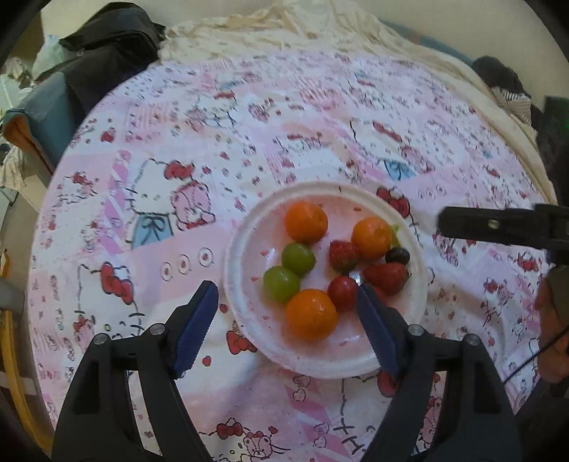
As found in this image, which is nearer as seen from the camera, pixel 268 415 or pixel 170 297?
pixel 268 415

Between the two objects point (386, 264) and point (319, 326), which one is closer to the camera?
point (319, 326)

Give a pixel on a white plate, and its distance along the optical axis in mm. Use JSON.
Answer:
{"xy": [245, 227], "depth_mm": 204}

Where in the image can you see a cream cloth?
[284, 25]

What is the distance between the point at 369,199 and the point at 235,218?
14.8cm

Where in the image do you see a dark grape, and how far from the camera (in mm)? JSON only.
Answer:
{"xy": [397, 255], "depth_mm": 198}

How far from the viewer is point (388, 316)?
81 mm

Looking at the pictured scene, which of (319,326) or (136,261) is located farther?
(136,261)

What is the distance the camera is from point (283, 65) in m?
0.45

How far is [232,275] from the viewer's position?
0.585 feet

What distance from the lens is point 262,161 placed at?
262 mm

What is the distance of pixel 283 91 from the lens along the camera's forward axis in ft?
1.20

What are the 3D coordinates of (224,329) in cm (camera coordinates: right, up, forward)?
(-5.2, -8.5, 16.6)

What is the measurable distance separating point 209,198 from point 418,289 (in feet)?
0.77

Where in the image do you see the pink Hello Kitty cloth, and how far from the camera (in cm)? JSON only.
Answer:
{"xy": [177, 198], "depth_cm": 21.6}

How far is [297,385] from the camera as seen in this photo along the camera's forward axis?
5.84 inches

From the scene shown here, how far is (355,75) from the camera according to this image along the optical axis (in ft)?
1.44

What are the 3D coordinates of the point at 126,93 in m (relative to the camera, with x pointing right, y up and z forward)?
(-0.311, 0.262, 0.279)

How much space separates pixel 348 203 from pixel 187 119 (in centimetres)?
27.9

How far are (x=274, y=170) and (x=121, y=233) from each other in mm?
192

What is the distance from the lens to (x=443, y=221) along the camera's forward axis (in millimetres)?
109
